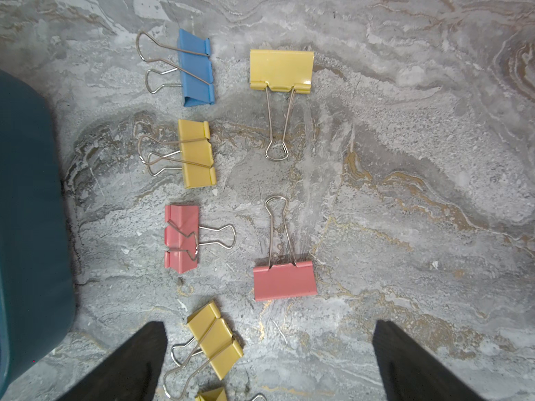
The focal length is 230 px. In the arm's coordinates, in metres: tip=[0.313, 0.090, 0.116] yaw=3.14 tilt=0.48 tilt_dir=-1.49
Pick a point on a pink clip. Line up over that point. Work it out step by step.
Pink clip: pixel (283, 281)
Spot straight below the gripper: (278, 268)
Gap right in the image ~ 0.004 m
Gap up in the image ~ -0.008 m
Image right, in the arm's axes = (cos(yaw), sin(yaw)) = (cos(3.14), sin(3.14)) = (-1.000, 0.002)
Image up, in the arm's axes = (-sin(yaw), cos(yaw)) = (-0.002, -1.000)
Move = gap right * image right + gap up * image up = 0.004 * (-1.000, 0.002) + (-0.008) * (-0.002, -1.000) = (-0.004, 0.008) m
New position = tip + move = (0.313, 0.090) + (-0.004, 0.008) = (0.309, 0.098) m
Length of the move = sqrt((-0.004)**2 + 0.008**2) = 0.009 m
Already lined up (within 0.02 m)? 0.009 < 0.02, so yes
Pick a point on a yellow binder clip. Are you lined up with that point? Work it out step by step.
Yellow binder clip: pixel (197, 160)
Spot straight below the gripper: (278, 268)
Gap right in the image ~ -0.067 m
Gap up in the image ~ 0.085 m
Image right, in the arm's axes = (cos(yaw), sin(yaw)) = (cos(3.14), sin(3.14)) = (-1.000, 0.002)
Image up, in the arm's axes = (-sin(yaw), cos(yaw)) = (-0.002, -1.000)
Move = gap right * image right + gap up * image up = -0.067 * (-1.000, 0.002) + 0.085 * (-0.002, -1.000) = (0.067, -0.085) m
New position = tip + move = (0.313, 0.090) + (0.067, -0.085) = (0.380, 0.005) m
Length of the move = sqrt(0.067**2 + (-0.085)**2) = 0.108 m
Lined up (within 0.02 m)? 0.108 >= 0.02, so no
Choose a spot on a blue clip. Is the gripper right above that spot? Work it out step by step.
Blue clip: pixel (197, 91)
Spot straight below the gripper: (278, 268)
Gap right in the image ~ -0.067 m
Gap up in the image ~ 0.138 m
Image right, in the arm's axes = (cos(yaw), sin(yaw)) = (cos(3.14), sin(3.14)) = (-1.000, 0.002)
Image up, in the arm's axes = (-sin(yaw), cos(yaw)) = (-0.002, -1.000)
Move = gap right * image right + gap up * image up = -0.067 * (-1.000, 0.002) + 0.138 * (-0.002, -1.000) = (0.067, -0.138) m
New position = tip + move = (0.313, 0.090) + (0.067, -0.138) = (0.380, -0.048) m
Length of the move = sqrt(0.067**2 + (-0.138)**2) = 0.153 m
Lined up (within 0.02 m)? 0.153 >= 0.02, so no
